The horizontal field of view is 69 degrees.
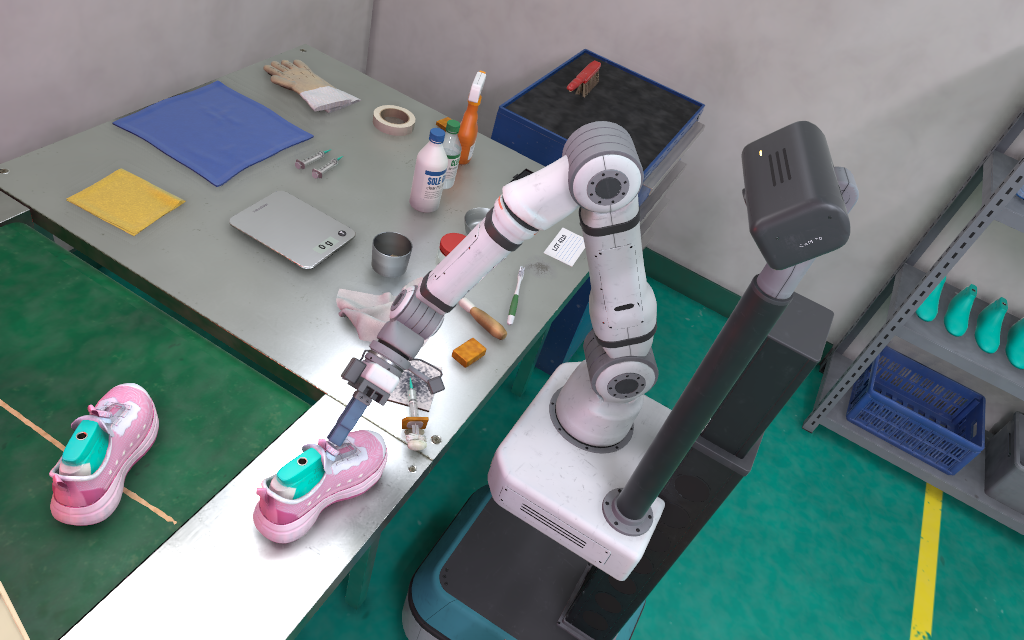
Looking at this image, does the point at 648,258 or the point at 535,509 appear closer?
the point at 535,509

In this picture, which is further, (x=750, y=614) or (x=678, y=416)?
(x=750, y=614)

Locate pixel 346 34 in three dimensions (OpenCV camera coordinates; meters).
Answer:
(-0.677, -1.168, 3.029)

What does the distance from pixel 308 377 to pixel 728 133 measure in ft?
6.306

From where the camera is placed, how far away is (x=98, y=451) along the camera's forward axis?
104.1 cm

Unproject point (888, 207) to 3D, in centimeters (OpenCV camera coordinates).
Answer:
(129.2, -38.6, 254.1)

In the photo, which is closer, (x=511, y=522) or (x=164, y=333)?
(x=164, y=333)

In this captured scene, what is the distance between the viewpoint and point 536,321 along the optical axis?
1584 mm

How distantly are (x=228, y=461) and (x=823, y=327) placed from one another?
941mm

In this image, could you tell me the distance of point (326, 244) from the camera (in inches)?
61.84

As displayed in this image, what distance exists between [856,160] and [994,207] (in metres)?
0.564

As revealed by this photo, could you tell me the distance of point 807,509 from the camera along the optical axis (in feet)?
8.023

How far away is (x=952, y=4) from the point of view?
2.153m

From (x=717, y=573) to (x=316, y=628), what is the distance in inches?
45.29

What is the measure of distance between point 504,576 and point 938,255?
1.885 metres

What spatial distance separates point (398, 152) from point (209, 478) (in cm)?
103.3

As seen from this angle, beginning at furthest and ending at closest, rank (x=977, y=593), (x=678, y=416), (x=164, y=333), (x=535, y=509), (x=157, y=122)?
(x=977, y=593) > (x=157, y=122) > (x=164, y=333) > (x=535, y=509) > (x=678, y=416)

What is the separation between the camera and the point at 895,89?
2.340 m

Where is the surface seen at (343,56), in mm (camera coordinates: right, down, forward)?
(-703, -1099, 3087)

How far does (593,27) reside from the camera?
2.695 metres

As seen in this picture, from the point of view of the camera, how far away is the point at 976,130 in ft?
7.527

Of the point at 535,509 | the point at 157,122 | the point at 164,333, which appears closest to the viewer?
the point at 535,509

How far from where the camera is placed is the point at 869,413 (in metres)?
2.581
